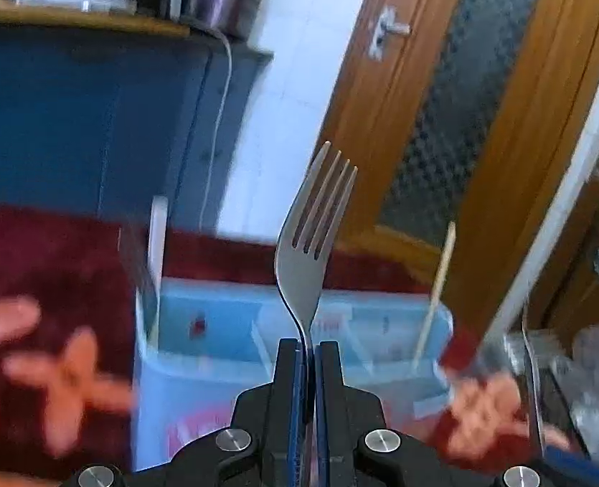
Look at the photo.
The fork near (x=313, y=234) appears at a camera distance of 13.5 cm.
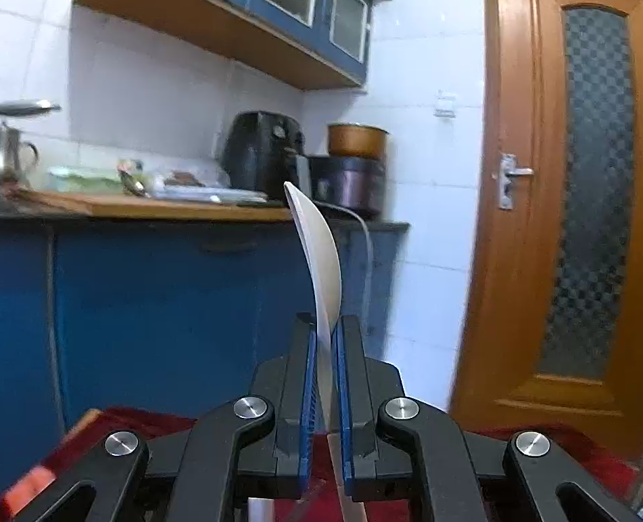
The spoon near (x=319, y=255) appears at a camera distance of 12.2 cm.
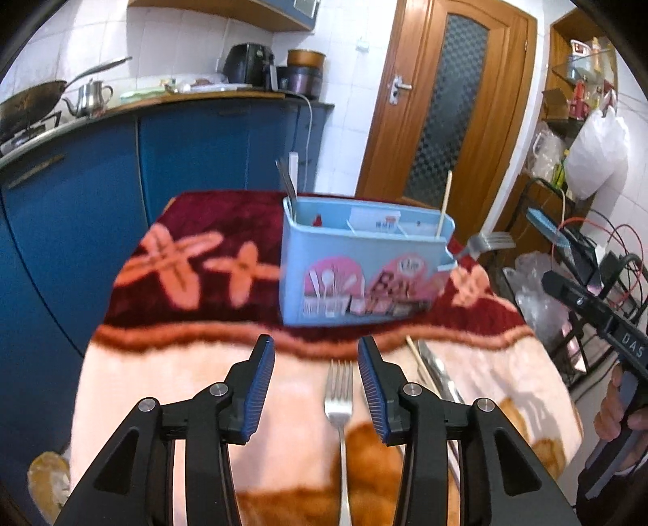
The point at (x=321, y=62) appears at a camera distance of 105.0 cm.
